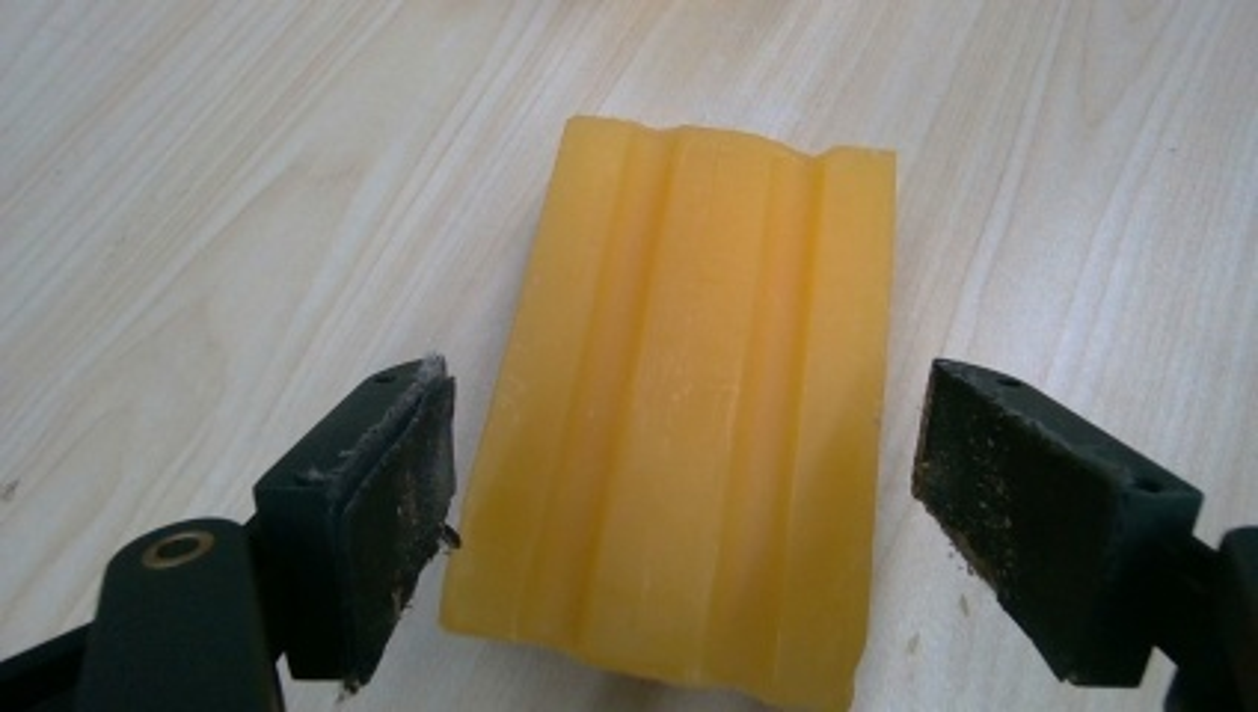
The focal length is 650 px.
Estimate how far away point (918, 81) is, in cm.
17.6
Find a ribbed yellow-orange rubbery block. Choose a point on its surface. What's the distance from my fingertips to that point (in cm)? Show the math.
Where the fingertips would meet: at (684, 399), depth ≈ 11.4 cm
Ribbed yellow-orange rubbery block: at (663, 556), depth ≈ 10.9 cm
Forward = object depth - fingertip depth = 10.9 - 11.4 = -0.5 cm
Right of the fingertips ≈ -0.4 cm
Down from the fingertips ≈ 2.6 cm
Straight-line distance = √(forward² + right² + down²) = √((-0.5)² + (-0.4)² + 2.6²) = 2.7 cm
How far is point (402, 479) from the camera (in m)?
0.08
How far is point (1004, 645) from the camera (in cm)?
13.0
